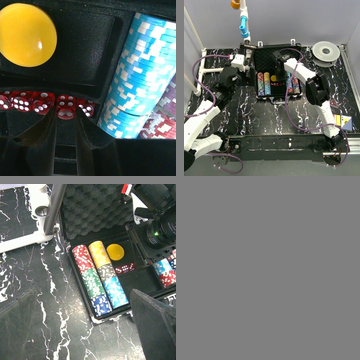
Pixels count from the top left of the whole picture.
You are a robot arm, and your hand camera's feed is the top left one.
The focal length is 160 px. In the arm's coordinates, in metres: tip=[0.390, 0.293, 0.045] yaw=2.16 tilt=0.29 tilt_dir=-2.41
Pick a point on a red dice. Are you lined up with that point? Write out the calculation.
Red dice: pixel (42, 103)
Where the gripper would land: (59, 108)
Gap right in the image ≈ -0.015 m
Gap up in the image ≈ 0.009 m
Image right, in the arm's axes = (cos(yaw), sin(yaw)) = (cos(2.16), sin(2.16)) = (-0.556, 0.831)
Image up, in the arm's axes = (-sin(yaw), cos(yaw)) = (-0.831, -0.556)
Move = gap right × image right + gap up × image up = -0.015 × (-0.556, 0.831) + 0.009 × (-0.831, -0.556) = (0.001, -0.017) m
Target = tip + move = (0.390, 0.293) + (0.001, -0.017) = (0.391, 0.276) m
Distance to move = √(0.001² + (-0.017)²) = 0.017 m
Lined up (within 0.02 m)? 0.017 < 0.02, so yes
